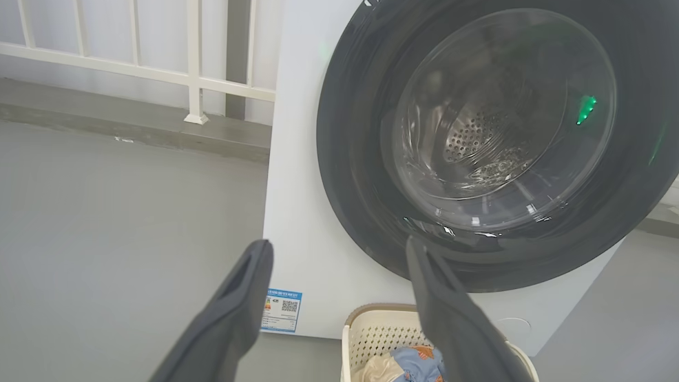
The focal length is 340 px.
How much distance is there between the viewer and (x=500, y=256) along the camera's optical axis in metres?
0.51

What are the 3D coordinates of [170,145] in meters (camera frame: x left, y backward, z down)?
(0.602, -1.225, -0.160)

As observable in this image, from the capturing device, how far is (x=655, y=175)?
1.418ft

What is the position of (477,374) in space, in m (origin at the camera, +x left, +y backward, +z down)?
(-0.029, -0.071, 0.038)

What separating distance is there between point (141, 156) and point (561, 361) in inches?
51.16

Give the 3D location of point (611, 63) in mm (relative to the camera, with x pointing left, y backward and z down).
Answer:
(-341, -412, -160)

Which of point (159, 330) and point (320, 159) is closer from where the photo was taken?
point (320, 159)

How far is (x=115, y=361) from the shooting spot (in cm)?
55.3

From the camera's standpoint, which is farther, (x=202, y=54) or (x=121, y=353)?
(x=202, y=54)

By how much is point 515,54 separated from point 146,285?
76.2 cm

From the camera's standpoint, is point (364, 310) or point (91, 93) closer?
point (364, 310)

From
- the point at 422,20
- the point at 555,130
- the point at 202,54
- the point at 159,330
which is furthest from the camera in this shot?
the point at 202,54

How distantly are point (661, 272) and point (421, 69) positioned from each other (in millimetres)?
1279

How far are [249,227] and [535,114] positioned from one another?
27.82 inches

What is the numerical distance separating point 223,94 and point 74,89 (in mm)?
555

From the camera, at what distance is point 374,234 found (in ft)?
1.61

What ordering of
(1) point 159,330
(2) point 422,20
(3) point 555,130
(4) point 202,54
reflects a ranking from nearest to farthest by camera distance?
1. (2) point 422,20
2. (3) point 555,130
3. (1) point 159,330
4. (4) point 202,54

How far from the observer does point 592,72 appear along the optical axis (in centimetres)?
43.2

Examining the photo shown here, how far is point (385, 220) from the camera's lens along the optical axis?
1.591 ft

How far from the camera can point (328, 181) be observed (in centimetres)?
44.8

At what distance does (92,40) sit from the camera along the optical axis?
1126 millimetres

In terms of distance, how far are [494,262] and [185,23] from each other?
3.775 ft

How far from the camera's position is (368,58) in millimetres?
386
